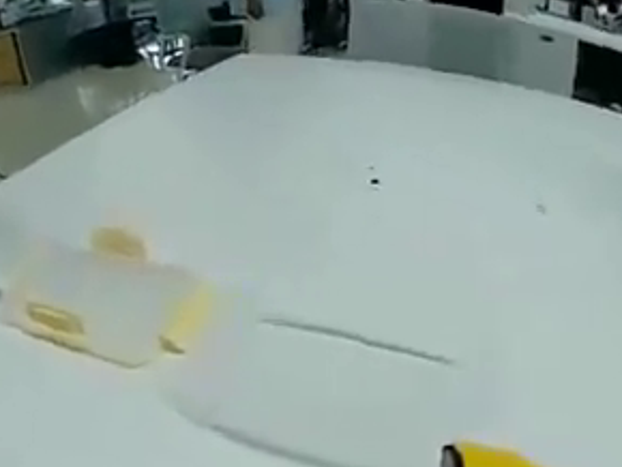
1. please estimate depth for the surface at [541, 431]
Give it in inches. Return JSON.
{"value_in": 10.4}
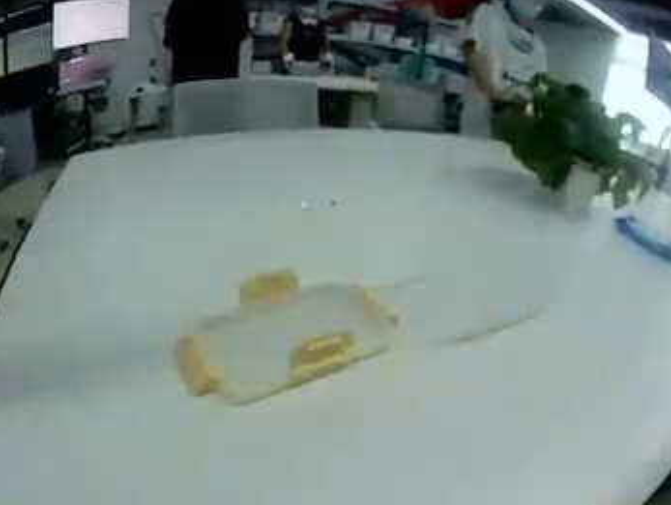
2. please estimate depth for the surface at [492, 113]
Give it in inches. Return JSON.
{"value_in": 61.6}
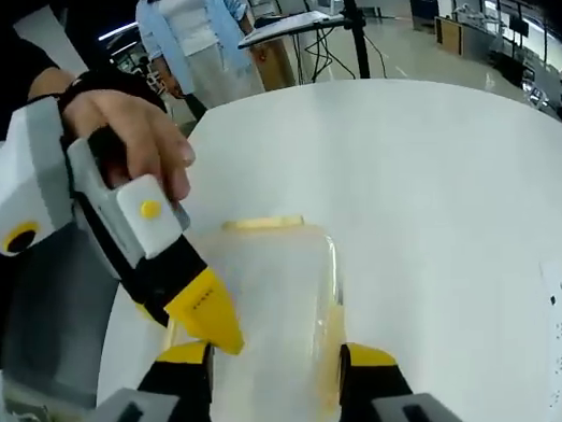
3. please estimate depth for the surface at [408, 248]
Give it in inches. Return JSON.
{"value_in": 7.7}
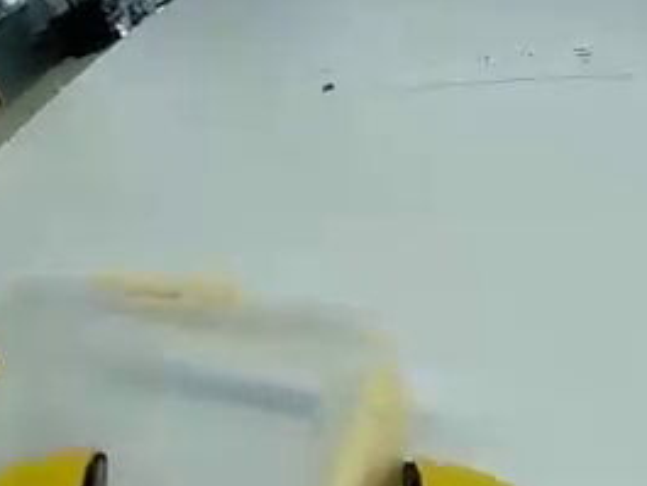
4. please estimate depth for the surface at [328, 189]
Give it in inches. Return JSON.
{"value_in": 12.5}
